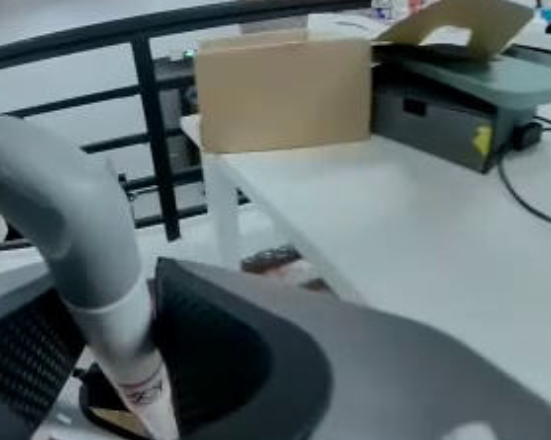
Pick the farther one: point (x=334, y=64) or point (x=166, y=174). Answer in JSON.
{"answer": "point (x=166, y=174)"}

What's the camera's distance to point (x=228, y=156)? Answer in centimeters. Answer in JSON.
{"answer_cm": 38.3}

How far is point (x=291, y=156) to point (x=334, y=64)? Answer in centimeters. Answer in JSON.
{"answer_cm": 12.2}

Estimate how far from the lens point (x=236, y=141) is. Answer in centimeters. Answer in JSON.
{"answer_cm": 37.5}

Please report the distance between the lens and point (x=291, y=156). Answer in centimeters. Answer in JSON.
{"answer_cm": 38.5}

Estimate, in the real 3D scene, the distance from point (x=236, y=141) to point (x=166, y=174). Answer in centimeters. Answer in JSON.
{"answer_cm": 72.3}

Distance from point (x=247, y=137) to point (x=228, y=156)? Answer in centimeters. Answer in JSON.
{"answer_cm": 3.6}

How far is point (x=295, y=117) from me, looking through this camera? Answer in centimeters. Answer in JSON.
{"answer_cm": 37.2}

